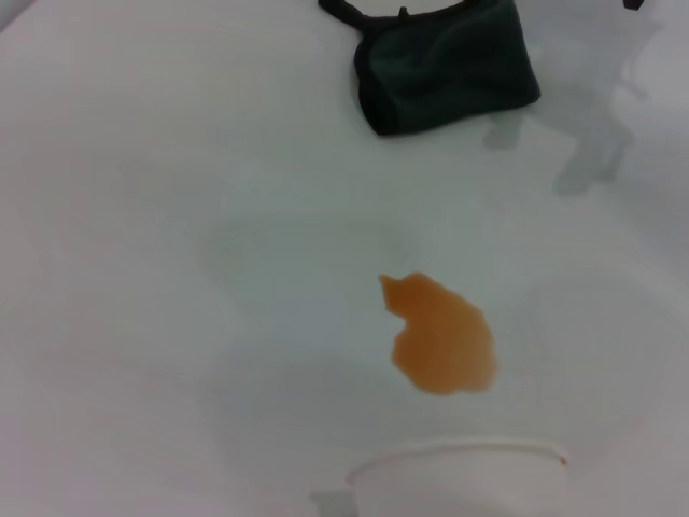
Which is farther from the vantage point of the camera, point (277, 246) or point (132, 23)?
point (132, 23)

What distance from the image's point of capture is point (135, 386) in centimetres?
27.7

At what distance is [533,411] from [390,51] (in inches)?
9.49

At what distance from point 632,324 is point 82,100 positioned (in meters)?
0.320

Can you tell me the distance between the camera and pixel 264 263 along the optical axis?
1.055ft

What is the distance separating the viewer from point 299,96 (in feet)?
1.317

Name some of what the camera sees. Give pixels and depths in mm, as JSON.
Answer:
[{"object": "rag", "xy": [447, 65], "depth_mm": 400}]

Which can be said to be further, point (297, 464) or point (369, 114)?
point (369, 114)

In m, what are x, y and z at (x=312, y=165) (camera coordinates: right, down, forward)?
(-0.014, -0.054, 0.366)

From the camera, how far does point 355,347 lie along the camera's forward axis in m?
0.296

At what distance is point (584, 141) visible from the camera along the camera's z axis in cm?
39.6

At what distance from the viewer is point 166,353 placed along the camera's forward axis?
287mm

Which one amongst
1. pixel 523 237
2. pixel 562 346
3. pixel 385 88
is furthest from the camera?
pixel 385 88

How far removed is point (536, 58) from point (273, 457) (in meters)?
0.322

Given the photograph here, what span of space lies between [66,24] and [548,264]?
0.332m

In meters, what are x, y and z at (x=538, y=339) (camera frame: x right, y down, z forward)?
(0.094, 0.036, 0.306)

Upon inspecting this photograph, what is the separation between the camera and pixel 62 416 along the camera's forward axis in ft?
0.876

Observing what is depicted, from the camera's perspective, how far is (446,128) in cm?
39.3
